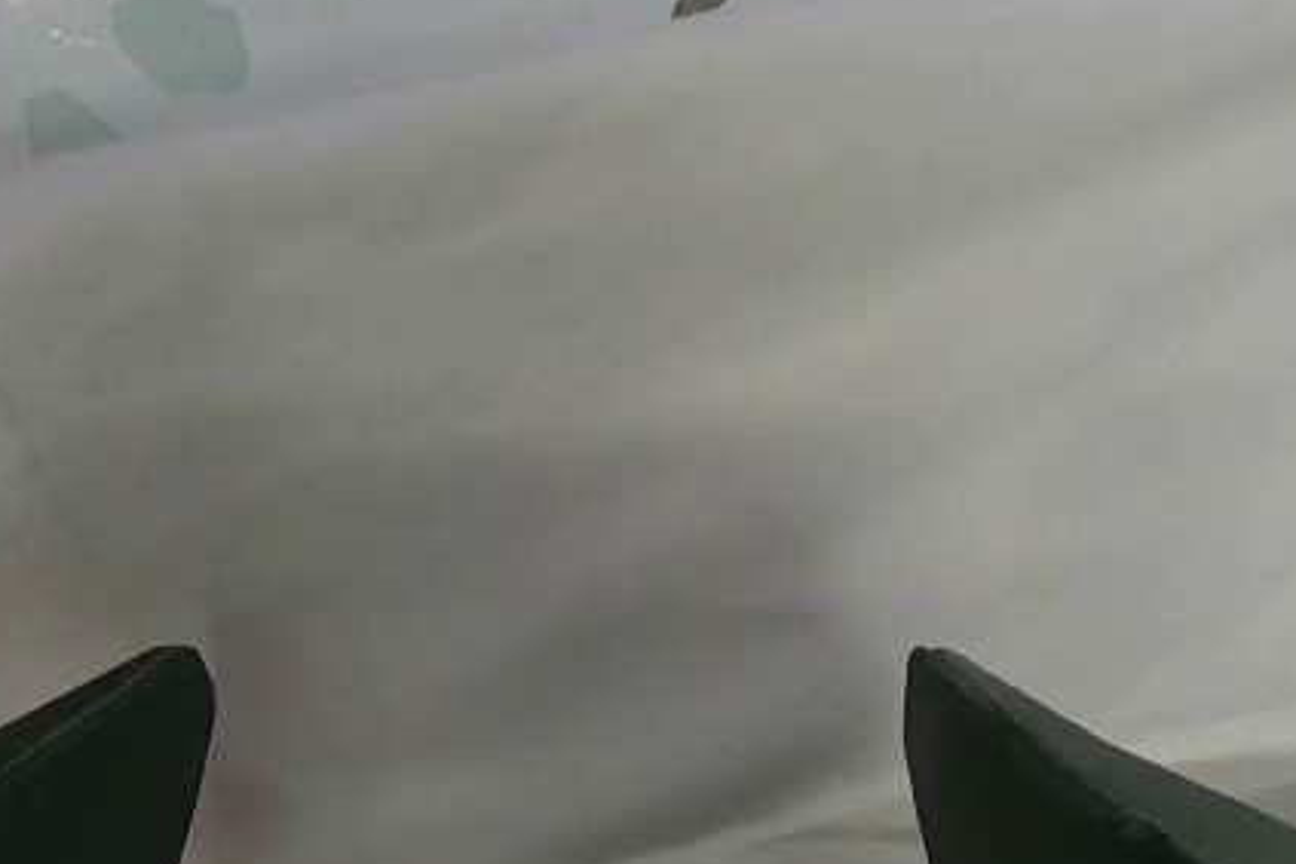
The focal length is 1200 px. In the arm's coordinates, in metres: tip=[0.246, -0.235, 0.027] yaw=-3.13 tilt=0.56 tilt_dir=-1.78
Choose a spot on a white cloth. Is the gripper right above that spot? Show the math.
White cloth: at (1083, 320)
Spot straight below the gripper: (537, 607)
Gap right in the image ≈ 0.075 m
Gap up in the image ≈ 0.040 m
Image right, in the arm's axes = (cos(yaw), sin(yaw)) = (cos(-3.13), sin(-3.13)) = (-1.000, -0.012)
Image up, in the arm's axes = (-sin(yaw), cos(yaw)) = (0.012, -1.000)
Move = gap right * image right + gap up * image up = 0.075 * (-1.000, -0.012) + 0.040 * (0.012, -1.000) = (-0.075, -0.041) m
Goal = tip + move = (0.246, -0.235) + (-0.075, -0.041) = (0.171, -0.276) m
Distance to move = sqrt((-0.075)^2 + (-0.041)^2) = 0.085 m
Lined up (within 0.02 m)? 0.085 >= 0.02, so no
